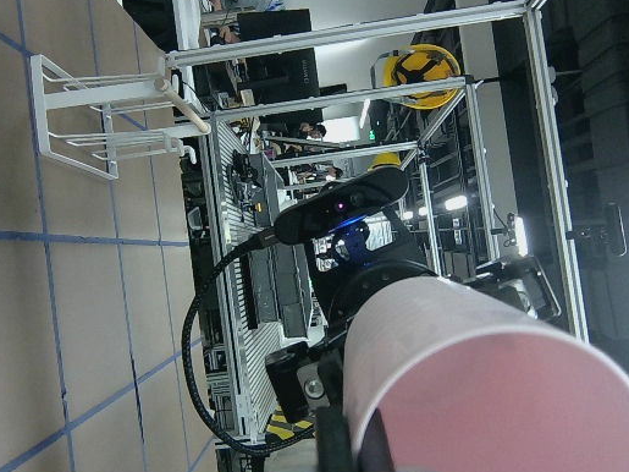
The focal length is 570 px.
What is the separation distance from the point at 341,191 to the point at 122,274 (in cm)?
71.7

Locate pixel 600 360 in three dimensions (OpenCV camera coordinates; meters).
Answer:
(0.072, 0.031, 0.143)

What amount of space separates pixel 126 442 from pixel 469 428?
80.1 centimetres

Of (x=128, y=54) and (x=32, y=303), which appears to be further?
(x=128, y=54)

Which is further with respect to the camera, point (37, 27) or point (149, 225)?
point (149, 225)

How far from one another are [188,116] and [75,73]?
192 mm

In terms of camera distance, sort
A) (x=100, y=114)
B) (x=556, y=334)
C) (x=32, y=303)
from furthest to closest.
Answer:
(x=100, y=114) → (x=32, y=303) → (x=556, y=334)

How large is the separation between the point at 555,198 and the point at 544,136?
0.145 m

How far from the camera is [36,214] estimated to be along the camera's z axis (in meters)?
0.688

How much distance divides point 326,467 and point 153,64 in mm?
1319

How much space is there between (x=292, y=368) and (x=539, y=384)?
0.099 m

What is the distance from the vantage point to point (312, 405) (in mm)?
230

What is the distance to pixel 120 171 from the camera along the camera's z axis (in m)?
1.000

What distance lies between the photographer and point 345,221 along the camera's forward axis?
325mm

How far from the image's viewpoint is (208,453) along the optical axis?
1354 mm

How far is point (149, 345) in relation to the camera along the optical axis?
40.87 inches

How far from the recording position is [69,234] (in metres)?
0.772

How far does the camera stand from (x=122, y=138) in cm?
85.7

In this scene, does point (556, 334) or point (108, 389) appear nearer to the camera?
point (556, 334)

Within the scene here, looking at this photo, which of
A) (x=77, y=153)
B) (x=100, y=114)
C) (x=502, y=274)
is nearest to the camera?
(x=502, y=274)

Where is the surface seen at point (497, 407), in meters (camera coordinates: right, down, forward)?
(0.064, 0.060, 0.198)

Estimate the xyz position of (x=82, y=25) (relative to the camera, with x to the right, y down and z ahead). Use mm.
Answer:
(-376, -342, 911)

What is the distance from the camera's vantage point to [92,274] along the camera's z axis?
82.8 centimetres
